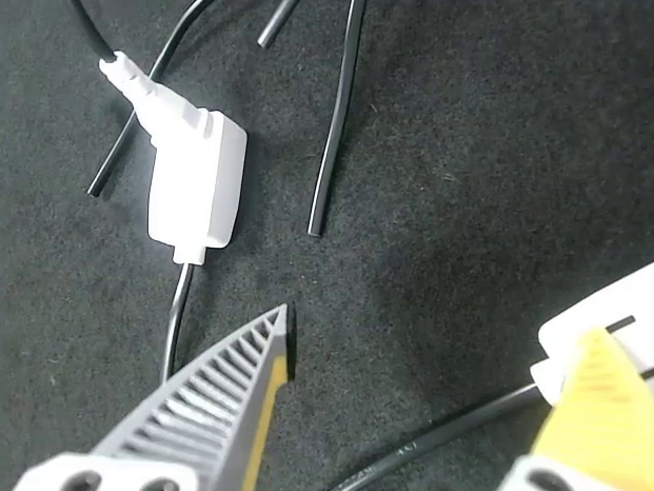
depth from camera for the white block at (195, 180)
Around 0.192m.
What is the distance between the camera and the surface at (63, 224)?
Around 0.244m.
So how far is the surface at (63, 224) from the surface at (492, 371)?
Around 0.214m.
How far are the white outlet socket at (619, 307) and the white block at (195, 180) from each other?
Around 0.151m.
